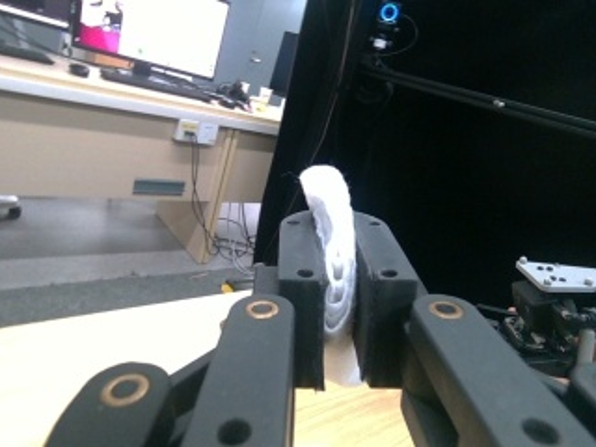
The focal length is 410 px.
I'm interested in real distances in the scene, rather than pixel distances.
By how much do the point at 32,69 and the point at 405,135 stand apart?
1246 millimetres

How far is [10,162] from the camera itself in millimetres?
1264

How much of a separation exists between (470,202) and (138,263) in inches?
52.12

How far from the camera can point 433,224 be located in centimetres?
136.8

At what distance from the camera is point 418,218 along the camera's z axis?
140.8 centimetres

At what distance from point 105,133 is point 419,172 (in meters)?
1.103

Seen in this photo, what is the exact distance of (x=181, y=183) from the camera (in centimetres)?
166.9

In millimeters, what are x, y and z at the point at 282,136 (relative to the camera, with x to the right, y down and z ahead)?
(-61, -324, 1514)

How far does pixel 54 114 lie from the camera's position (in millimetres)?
1280

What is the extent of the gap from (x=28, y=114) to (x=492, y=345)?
1505 millimetres

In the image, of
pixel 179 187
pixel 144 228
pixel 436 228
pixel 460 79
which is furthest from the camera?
pixel 144 228

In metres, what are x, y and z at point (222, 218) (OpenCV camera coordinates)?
(-0.388, -0.024, 2.066)

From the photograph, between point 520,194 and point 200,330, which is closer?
point 200,330

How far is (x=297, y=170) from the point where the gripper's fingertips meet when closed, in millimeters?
1488

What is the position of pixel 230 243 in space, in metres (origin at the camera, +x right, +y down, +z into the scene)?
(-0.357, 0.102, 2.108)

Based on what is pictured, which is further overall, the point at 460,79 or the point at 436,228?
the point at 436,228

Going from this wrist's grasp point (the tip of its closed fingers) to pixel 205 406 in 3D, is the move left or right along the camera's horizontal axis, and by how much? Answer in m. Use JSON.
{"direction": "left", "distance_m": 0.019}

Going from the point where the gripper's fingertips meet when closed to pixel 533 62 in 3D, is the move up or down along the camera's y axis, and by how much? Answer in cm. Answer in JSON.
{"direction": "up", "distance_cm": 44.5}

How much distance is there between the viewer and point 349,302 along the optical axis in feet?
0.295

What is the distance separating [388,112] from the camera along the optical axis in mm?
1479

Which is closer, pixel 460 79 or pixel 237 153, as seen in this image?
pixel 460 79

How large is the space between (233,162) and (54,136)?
0.697 m

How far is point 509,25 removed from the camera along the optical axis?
1.149 metres

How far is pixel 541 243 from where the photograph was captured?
3.681 ft

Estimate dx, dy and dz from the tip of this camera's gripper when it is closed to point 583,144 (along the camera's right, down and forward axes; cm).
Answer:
(71.9, -20.9, 92.3)

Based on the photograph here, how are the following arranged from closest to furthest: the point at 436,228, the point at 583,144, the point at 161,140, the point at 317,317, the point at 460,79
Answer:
the point at 317,317
the point at 583,144
the point at 460,79
the point at 436,228
the point at 161,140

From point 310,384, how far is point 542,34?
1.312m
